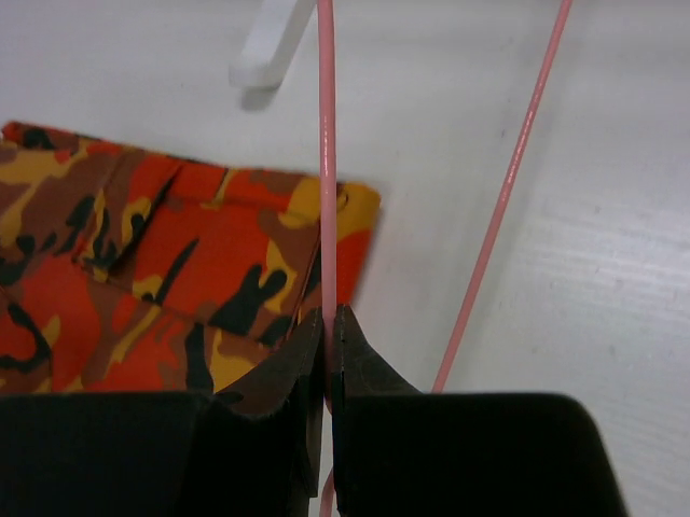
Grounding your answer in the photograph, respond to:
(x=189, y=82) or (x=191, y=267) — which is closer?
(x=191, y=267)

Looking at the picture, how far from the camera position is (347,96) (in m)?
0.28

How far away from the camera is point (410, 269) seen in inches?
9.22

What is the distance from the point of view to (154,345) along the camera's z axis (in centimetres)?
25.6

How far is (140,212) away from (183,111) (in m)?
0.10

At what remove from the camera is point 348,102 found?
0.28 m

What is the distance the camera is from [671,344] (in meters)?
0.18

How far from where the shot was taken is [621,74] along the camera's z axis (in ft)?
0.70

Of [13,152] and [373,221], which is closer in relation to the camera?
[373,221]

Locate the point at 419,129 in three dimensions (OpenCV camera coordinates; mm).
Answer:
(43, -79, 254)

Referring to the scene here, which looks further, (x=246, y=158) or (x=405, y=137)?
(x=246, y=158)

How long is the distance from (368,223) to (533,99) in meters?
0.11

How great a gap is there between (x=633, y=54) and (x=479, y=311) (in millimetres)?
152

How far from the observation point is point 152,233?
0.989 ft

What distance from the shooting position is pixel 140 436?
1.25 inches

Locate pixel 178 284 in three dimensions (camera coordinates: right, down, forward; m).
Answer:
(-0.107, 0.015, 0.268)

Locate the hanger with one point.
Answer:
[327,162]

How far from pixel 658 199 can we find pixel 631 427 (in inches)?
4.01
